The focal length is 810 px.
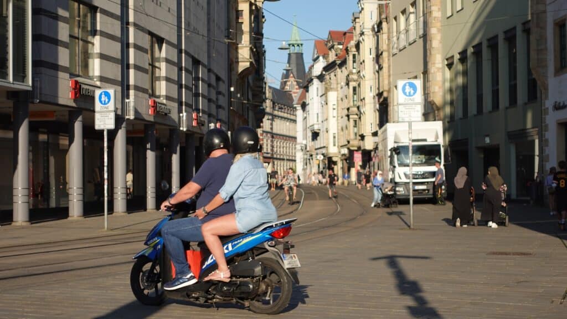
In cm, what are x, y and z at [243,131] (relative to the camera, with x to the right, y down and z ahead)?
(-39, -27, 793)

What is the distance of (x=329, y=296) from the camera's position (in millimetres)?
9031

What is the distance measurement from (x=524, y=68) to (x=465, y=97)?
946 cm

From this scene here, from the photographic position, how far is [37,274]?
1128 centimetres

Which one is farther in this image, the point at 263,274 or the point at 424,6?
the point at 424,6

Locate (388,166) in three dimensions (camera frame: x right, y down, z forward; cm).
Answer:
(476, 31, 3662)

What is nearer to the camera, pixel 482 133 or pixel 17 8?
pixel 17 8

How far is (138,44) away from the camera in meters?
31.2

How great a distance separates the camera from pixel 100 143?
133ft

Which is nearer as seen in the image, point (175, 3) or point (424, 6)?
point (175, 3)

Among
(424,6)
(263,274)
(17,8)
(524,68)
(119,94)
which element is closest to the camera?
(263,274)

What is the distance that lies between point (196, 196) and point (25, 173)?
15467 millimetres

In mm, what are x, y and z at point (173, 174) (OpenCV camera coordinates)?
(-5043, 699, 37219)

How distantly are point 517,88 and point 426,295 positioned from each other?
28269mm

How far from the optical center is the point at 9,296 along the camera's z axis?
29.8ft

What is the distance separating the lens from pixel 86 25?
27281 millimetres

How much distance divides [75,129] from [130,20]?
6.32m

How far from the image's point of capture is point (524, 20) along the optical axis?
3466cm

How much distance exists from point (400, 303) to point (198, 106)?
118ft

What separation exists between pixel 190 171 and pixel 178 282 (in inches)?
1337

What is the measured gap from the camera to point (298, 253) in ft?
46.4

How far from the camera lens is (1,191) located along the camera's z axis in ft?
94.9

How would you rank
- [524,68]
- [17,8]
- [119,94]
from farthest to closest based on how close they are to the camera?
[524,68]
[119,94]
[17,8]
